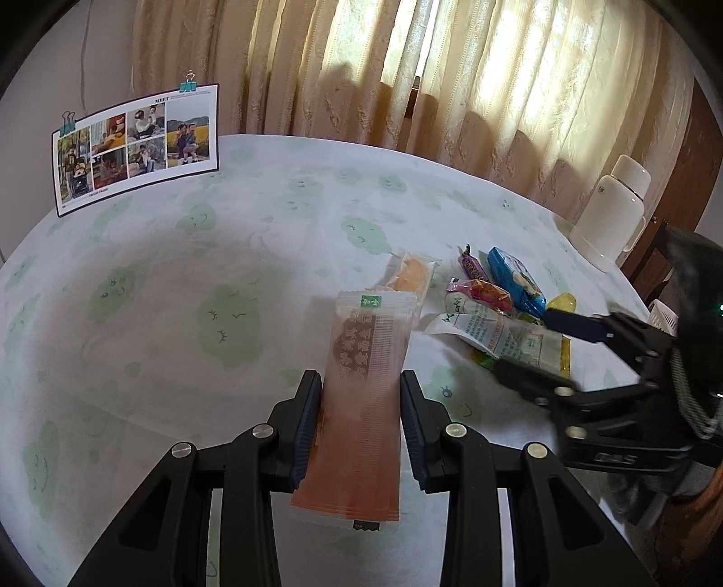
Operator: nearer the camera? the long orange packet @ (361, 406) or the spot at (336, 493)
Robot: The spot at (336, 493)
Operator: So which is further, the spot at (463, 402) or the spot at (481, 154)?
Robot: The spot at (481, 154)
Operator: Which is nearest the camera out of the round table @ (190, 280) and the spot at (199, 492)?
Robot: The spot at (199, 492)
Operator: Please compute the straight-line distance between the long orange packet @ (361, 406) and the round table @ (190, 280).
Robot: 16.8cm
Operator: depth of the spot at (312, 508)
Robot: 9.0cm
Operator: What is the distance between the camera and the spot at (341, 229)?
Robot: 27.7cm
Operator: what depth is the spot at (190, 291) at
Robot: 18.3cm
